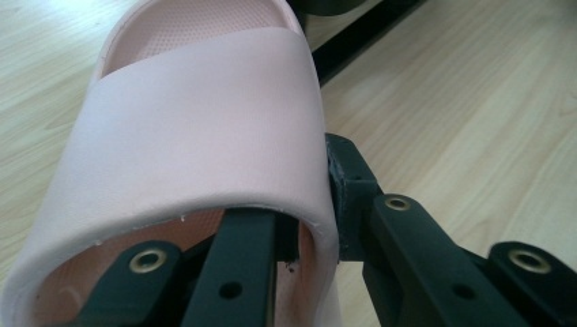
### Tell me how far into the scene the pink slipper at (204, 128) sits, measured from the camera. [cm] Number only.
8.8

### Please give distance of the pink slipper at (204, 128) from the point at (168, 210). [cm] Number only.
2.7

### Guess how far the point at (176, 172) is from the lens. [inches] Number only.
3.1

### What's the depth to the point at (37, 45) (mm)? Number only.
281

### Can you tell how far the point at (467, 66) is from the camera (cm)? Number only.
29.0

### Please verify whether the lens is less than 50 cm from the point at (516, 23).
yes

